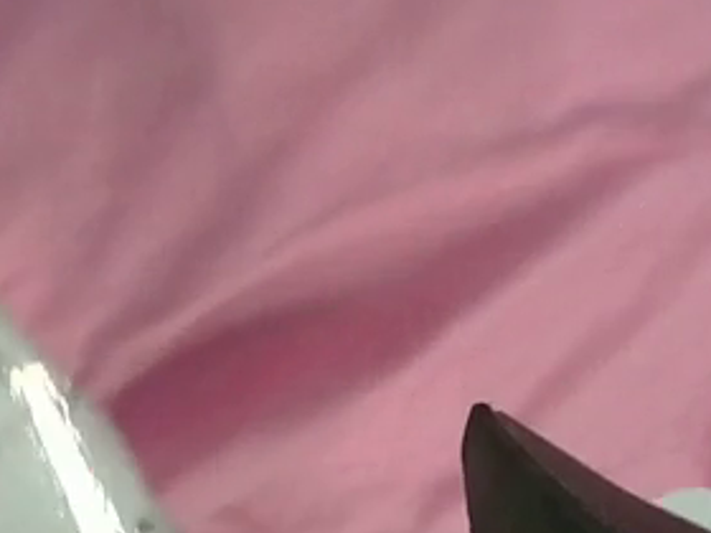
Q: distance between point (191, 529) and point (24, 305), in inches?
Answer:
Roughly 3.6 in in a straight line.
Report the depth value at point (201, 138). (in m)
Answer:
About 0.196 m.
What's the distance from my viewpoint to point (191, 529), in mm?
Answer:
It's roughly 267 mm from the lens.
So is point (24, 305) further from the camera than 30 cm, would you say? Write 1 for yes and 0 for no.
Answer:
0
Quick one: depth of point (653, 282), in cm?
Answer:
26.4 cm or so.
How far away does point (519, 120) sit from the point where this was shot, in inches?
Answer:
It's about 8.6 in away.
